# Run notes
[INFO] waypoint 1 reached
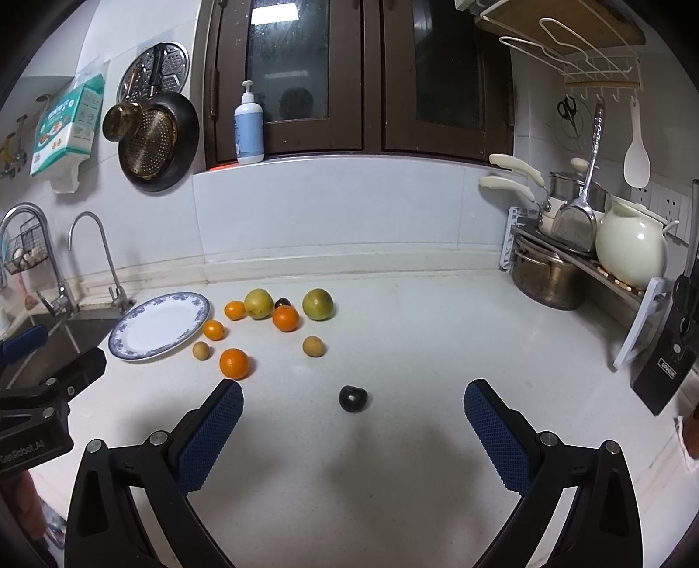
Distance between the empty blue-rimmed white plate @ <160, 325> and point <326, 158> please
My estimate is 44.6cm.
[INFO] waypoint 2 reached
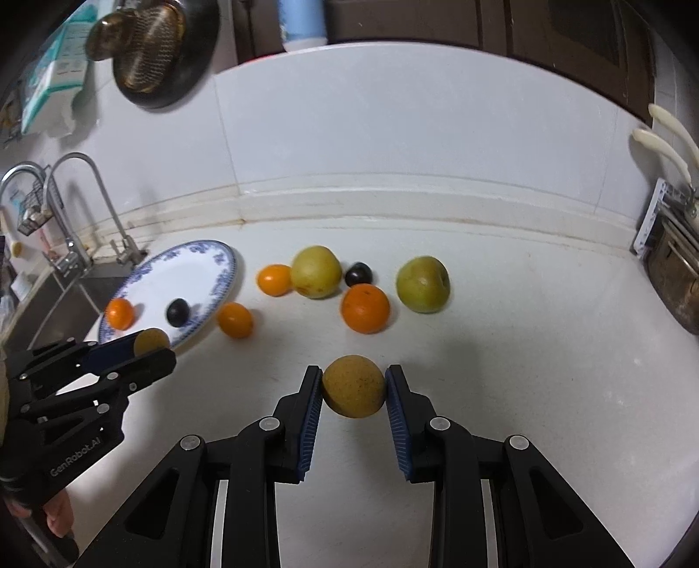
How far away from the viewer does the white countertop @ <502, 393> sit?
It's about 17.5cm away.
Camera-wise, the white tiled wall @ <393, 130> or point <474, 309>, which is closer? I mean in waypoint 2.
Point <474, 309>, I think.
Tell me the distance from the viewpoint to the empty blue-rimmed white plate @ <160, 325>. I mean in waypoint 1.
Depth: 40.0cm.
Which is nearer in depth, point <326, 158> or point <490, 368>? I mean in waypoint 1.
It looks like point <490, 368> is nearer.
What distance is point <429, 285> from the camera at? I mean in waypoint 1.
Close to 53.6cm.
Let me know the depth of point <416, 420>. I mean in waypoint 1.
26.1cm from the camera.
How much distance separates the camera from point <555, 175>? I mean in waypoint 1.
39.3cm or so.
